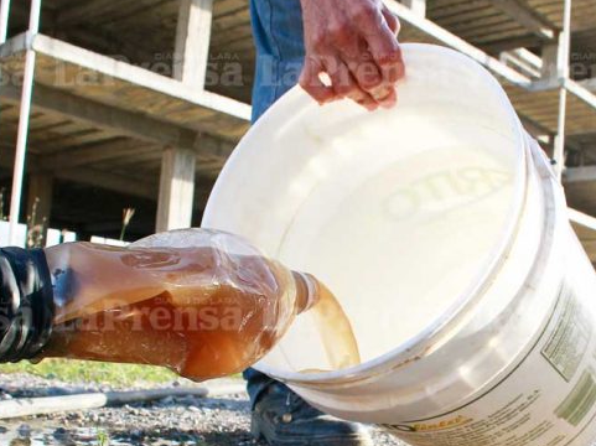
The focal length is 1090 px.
Tell me the width of the bucket rim seen at (487, 266) in the real world. [m] No need to be exact.
~0.25 m
camera to the bucket rim seen at (487, 266) distance pls
[m] No need to be exact.
~0.80 m
Estimate the camera's range to the bucket label seen at (528, 400). [m] No need to be exact.
~0.88 m
The bucket label seen at (528, 400) to the shoe seen at (304, 425), how far (m)? No need to be exact.
~0.37 m
Compute the depth of the shoe in camera coordinates. [m] No need to be exact.
~1.19 m
